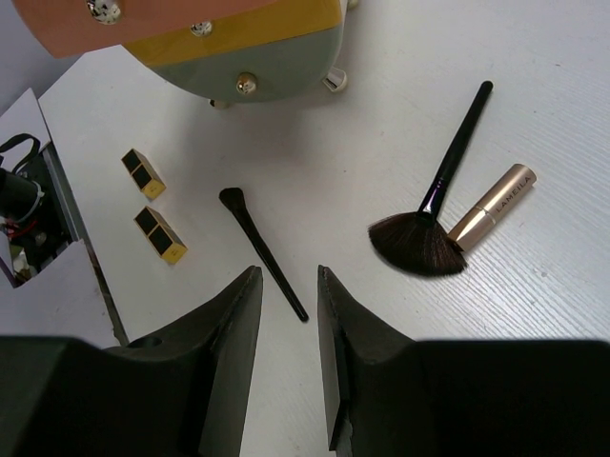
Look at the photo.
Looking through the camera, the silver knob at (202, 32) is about 31.8 centimeters away.
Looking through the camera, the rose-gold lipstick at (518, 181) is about 28.3 centimeters away.
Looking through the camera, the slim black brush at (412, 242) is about 30.3 centimeters away.
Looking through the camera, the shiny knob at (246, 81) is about 37.6 centimeters away.
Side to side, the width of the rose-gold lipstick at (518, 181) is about 2.1 centimeters.
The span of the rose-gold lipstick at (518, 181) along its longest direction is 8.0 centimeters.
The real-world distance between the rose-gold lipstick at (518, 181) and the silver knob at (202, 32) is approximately 28.6 centimeters.
